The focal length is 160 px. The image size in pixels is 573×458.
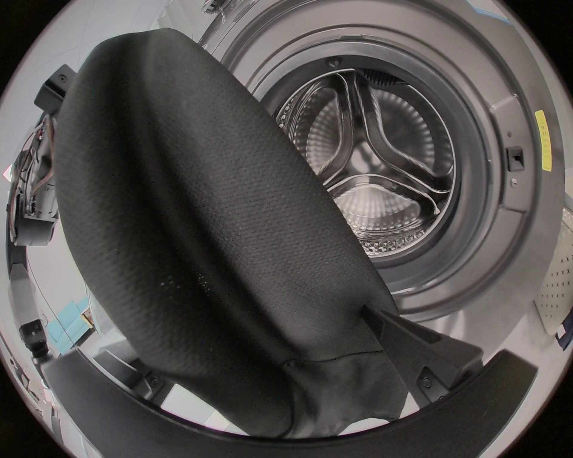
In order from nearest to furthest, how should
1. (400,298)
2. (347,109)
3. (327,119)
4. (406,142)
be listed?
(400,298), (406,142), (347,109), (327,119)

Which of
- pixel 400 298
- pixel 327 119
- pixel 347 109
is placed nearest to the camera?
pixel 400 298

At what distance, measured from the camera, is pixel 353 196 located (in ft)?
1.489

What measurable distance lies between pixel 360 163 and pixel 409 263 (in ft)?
0.996

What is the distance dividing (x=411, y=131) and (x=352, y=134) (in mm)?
157

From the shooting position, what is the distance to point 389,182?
1.196ft

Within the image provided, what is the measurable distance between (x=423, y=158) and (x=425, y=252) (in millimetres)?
273

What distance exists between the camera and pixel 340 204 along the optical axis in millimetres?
490

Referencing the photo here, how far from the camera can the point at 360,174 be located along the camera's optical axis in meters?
0.394

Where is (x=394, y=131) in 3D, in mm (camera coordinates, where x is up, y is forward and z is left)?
(241, 298, -267)

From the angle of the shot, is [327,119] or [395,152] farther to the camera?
[327,119]

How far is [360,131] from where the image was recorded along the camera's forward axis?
13.39 inches

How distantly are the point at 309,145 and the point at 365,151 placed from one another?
0.602ft

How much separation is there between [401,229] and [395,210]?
0.192 feet

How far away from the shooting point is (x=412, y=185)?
12.88 inches

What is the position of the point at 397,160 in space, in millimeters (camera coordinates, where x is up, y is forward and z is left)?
(172, 320, -280)

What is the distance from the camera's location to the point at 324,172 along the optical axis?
1.508 feet

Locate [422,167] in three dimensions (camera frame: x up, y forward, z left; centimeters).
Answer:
(15.3, 29.5, -34.0)

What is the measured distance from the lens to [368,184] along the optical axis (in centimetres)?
40.2

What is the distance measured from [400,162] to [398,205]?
0.412 feet

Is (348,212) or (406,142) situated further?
(348,212)

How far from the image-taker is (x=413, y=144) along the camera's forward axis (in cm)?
28.4
